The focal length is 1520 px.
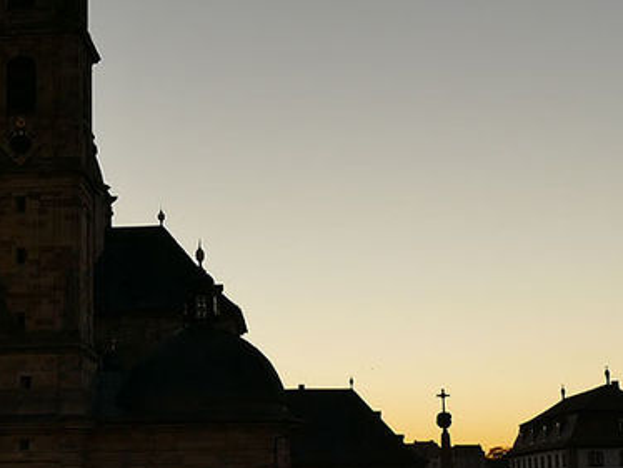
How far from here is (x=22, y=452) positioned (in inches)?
2182

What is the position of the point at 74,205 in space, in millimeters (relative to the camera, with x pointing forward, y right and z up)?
(57338, -8994, 1059)

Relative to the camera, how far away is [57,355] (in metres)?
56.0

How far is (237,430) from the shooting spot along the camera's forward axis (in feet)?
185

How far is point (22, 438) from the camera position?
5541 cm

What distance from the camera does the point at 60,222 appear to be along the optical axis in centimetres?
5724

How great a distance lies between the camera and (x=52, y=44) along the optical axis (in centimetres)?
5903

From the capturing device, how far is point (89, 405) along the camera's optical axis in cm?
5668

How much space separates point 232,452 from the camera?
5644 centimetres

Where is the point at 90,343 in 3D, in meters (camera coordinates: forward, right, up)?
(58.86, -8.56, -4.29)

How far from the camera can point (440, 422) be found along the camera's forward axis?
52202 mm

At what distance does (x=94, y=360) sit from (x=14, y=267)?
17.6 feet

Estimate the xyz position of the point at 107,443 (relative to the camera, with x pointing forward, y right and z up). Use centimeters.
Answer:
(5638, -756, -780)
